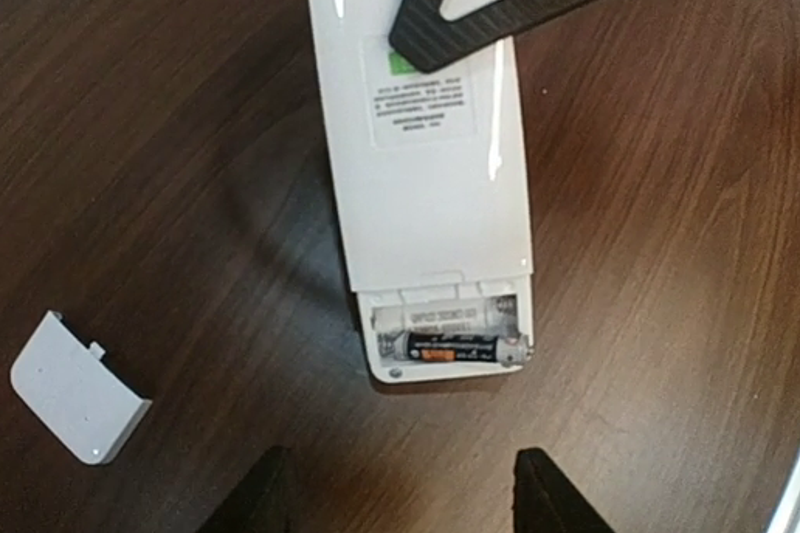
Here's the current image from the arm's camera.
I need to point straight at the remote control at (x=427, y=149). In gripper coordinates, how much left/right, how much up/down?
Move the gripper 0.005 m right and 0.042 m up.
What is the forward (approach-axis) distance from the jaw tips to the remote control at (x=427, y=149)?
Approximately 0.071 m.
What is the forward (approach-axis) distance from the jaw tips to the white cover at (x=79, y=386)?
Approximately 0.054 m.
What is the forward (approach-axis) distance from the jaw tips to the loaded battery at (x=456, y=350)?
Approximately 0.059 m.
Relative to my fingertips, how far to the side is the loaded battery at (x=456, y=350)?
Looks like 0.015 m right.
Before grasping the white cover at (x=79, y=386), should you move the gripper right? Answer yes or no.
No
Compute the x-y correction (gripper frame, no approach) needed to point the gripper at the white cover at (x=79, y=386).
The in-plane displacement from the gripper axis to the white cover at (x=79, y=386) amounts to 0.120 m left and 0.041 m down.
